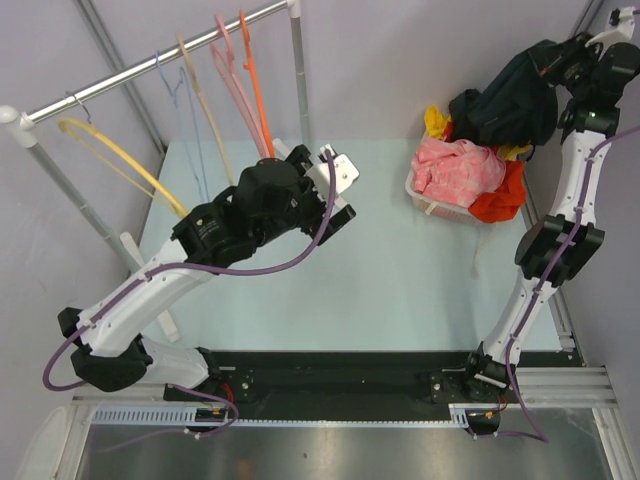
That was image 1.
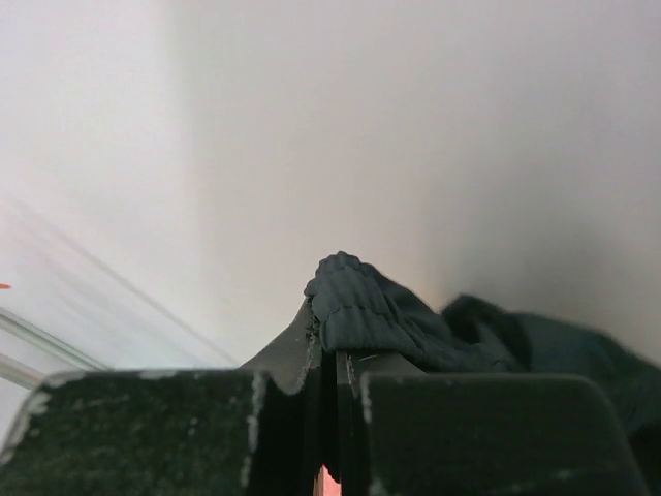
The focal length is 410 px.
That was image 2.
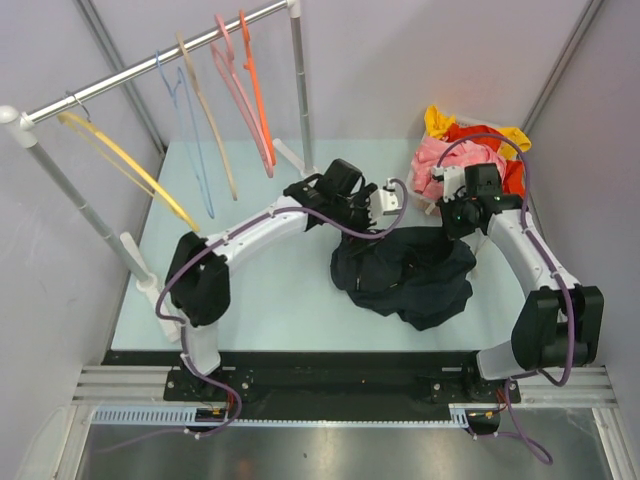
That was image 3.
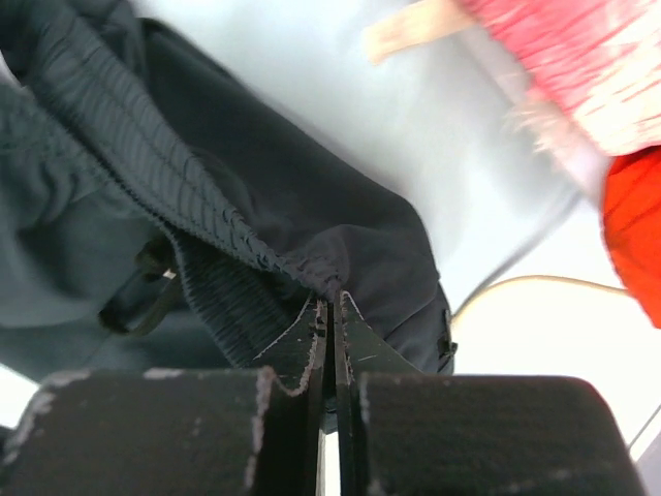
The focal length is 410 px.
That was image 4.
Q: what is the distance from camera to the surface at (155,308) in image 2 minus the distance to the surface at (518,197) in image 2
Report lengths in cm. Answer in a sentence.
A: How much farther the surface at (155,308) in image 2 is than the surface at (518,197) in image 2 from the camera: 34.5 cm.
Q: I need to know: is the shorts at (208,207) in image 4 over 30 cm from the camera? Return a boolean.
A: False
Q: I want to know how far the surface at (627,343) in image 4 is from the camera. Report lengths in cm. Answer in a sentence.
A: From where the picture was taken, the surface at (627,343) in image 4 is about 29.2 cm away.
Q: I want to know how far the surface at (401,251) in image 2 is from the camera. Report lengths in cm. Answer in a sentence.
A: The surface at (401,251) in image 2 appears at a camera distance of 39.0 cm.
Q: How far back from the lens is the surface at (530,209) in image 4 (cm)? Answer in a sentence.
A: In camera coordinates, the surface at (530,209) in image 4 has a depth of 26.5 cm.
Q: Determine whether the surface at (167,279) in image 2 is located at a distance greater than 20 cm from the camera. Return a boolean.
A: True
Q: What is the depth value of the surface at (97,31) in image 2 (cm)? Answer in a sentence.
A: Looking through the camera, the surface at (97,31) in image 2 is about 29.2 cm away.
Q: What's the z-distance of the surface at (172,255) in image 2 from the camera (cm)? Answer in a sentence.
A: As far as I can tell, the surface at (172,255) in image 2 is 50.7 cm from the camera.
